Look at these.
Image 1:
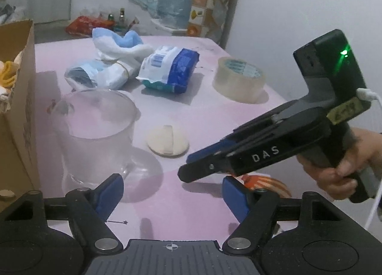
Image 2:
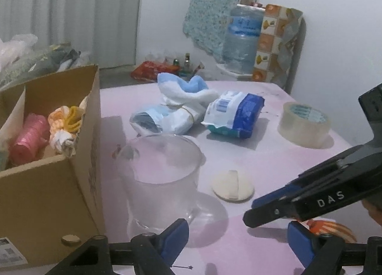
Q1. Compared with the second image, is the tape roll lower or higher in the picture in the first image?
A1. higher

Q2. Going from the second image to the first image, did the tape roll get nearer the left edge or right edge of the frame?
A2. left edge

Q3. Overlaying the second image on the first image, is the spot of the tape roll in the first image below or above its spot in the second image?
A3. above

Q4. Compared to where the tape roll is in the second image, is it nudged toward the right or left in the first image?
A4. left

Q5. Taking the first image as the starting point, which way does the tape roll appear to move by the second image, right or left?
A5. right

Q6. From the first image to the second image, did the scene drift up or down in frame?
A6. down

